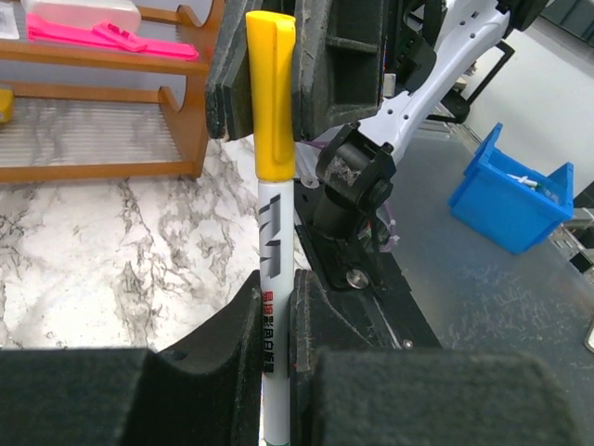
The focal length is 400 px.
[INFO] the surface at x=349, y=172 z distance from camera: 18 in
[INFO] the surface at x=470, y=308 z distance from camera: 21 in
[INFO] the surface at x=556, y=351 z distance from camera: 21 in
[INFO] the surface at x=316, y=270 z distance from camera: 19 in
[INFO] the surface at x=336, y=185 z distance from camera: 18 in
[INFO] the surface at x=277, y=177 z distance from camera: 4 in
